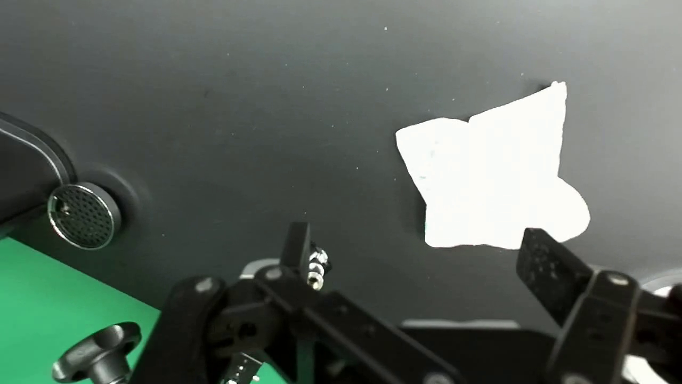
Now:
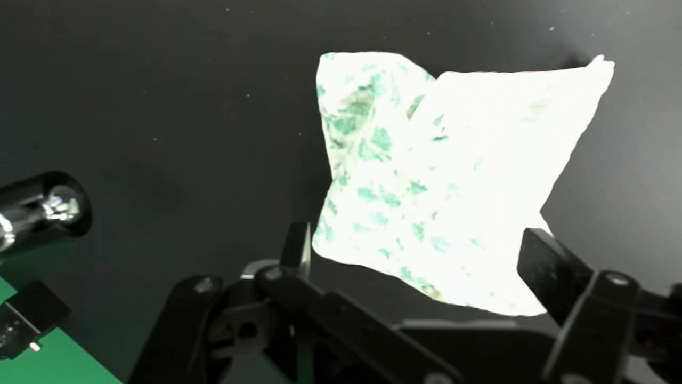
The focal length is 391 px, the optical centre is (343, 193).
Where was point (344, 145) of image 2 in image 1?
[425, 176]
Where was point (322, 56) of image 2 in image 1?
[397, 132]
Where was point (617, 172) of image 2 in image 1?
[593, 136]
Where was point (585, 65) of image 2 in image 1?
[549, 86]
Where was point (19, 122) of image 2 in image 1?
[216, 232]
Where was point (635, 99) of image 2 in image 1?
[585, 94]
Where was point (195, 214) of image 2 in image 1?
[340, 250]
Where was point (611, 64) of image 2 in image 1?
[563, 83]
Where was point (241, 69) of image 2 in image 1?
[348, 154]
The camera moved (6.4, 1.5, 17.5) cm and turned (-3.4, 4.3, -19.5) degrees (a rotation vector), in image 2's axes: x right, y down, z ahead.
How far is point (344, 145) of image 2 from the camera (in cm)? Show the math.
Same point in image 1: (425, 176)
Lens distortion: small
Without the rotation = (425, 176) rotated by (3.4, -4.3, 19.5) degrees = (400, 177)
Disparity in x = 400 − 344 = 56 px
Pixels from centre = 400 − 343 = 57 px
Depth = (focal length × move right − pixels from centre × move ahead) ÷ disparity = (391 × 6.4 − 57 × 17.5) ÷ 56 = (2502.4 − 997.5) ÷ 56 = 1504.9 ÷ 56 = 26.9 cm
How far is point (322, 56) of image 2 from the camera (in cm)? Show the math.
Same point in image 1: (397, 132)
Lens distortion: small
Without the rotation = (397, 132) rotated by (3.4, -4.3, 19.5) degrees = (389, 126)
Disparity in y = 126 − 56 = 70 px
Pixels from centre = 126 − 193 = -67 px
Depth = (focal length × move down − pixels from centre × move ahead) ÷ disparity = (391 × 1.5 − (-67) × 17.5) ÷ 70 = (586.5 − (-1172.5)) ÷ 70 = 1759 ÷ 70 = 25.1 cm
